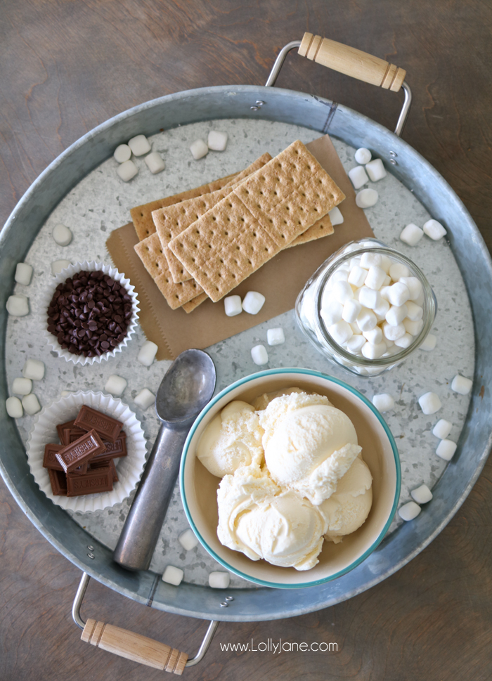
The graham cracker at (256, 220) appears at a camera distance of 48 cm.
Along the camera's viewing axis, the metal ice cream scoop at (166, 455) is 47 cm out.
The range from the camera to the brown parchment paper is 49 cm.
The white ceramic bowl lies at roughly 42 cm from the camera.
